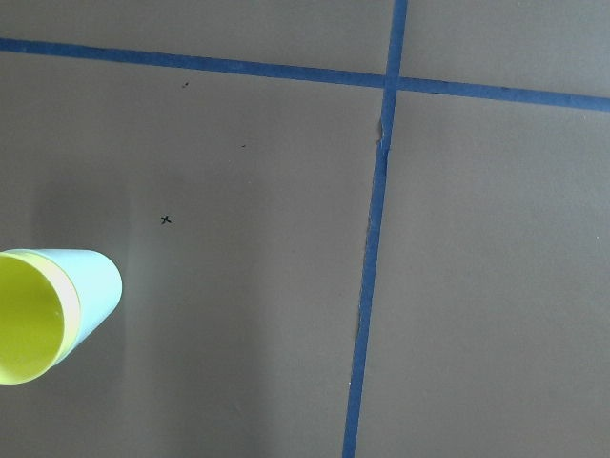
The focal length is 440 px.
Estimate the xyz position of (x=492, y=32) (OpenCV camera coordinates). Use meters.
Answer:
(0.144, -0.150, 0.340)

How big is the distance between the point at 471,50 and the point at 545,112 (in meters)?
0.08

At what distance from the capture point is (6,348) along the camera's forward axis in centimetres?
28.7

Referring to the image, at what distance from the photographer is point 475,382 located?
0.36 m

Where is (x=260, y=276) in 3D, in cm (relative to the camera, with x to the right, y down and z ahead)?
(-3.7, 3.9, 35.3)

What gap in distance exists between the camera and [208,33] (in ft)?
1.12

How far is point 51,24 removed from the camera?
1.117 ft

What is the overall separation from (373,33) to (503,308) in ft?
0.79

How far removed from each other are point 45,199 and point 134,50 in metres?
0.14

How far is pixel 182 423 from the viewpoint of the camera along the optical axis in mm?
362

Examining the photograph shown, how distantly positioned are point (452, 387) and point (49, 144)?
377mm

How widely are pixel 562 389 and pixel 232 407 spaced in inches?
10.66

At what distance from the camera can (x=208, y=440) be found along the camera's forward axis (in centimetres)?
36.3

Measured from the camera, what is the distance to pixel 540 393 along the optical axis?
0.36 m

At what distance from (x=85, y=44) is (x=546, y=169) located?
37.4cm

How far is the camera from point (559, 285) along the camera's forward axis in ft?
1.16

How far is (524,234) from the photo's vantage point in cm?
35.0

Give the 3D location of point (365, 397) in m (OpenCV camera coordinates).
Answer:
(0.048, 0.139, 0.360)
